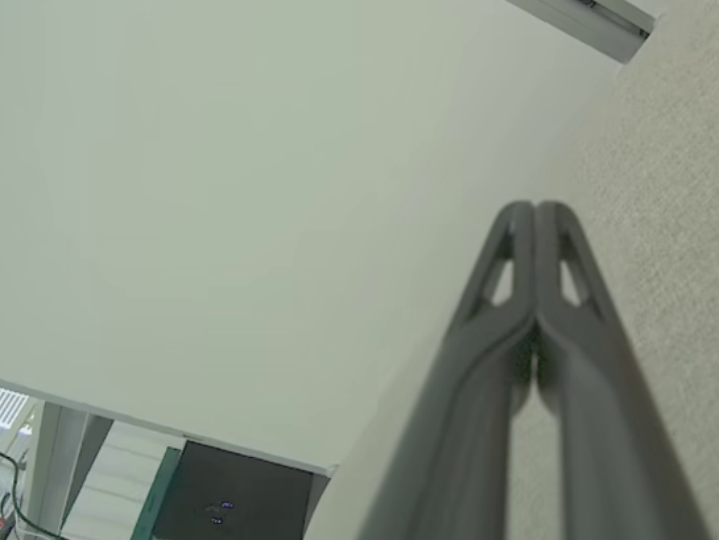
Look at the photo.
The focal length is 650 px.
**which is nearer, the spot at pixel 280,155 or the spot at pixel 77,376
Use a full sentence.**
Of the two, the spot at pixel 280,155 and the spot at pixel 77,376, the one nearest the camera is the spot at pixel 280,155.

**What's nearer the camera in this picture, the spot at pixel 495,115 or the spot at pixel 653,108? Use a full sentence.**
Comparing the spot at pixel 495,115 with the spot at pixel 653,108, the nearer to the camera is the spot at pixel 653,108.

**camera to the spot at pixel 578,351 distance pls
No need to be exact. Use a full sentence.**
In this image, the depth of the spot at pixel 578,351 is roughly 0.07 m.

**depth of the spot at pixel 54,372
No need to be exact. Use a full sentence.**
Relative to the camera, the spot at pixel 54,372 sits at a depth of 1.29 m.

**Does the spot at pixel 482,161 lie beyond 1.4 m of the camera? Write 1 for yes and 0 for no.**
0

